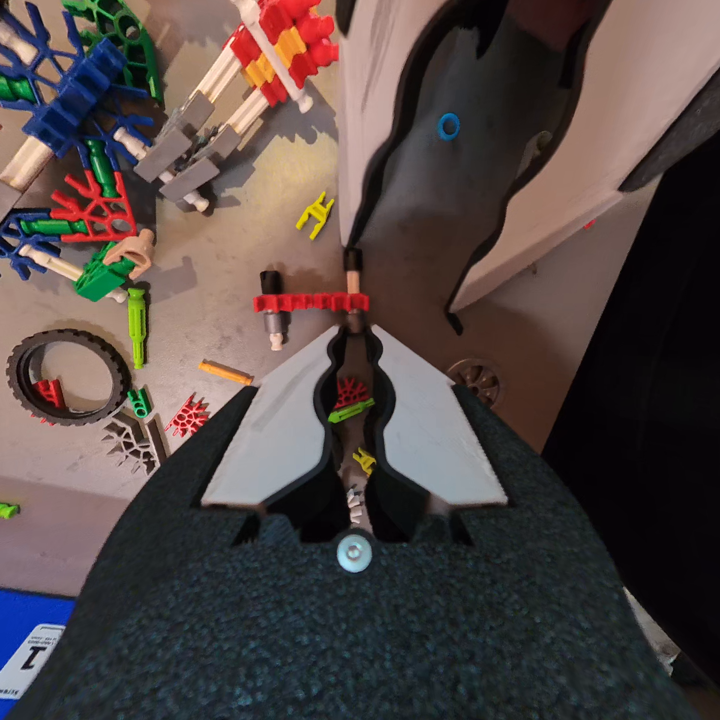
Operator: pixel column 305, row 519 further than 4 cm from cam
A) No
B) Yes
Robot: B
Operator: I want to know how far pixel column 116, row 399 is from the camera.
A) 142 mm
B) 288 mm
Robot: A
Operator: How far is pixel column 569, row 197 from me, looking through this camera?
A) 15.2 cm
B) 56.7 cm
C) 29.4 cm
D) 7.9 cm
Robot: D
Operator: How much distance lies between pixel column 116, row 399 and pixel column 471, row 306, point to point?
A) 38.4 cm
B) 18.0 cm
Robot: B
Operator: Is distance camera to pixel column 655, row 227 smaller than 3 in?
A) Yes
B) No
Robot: B
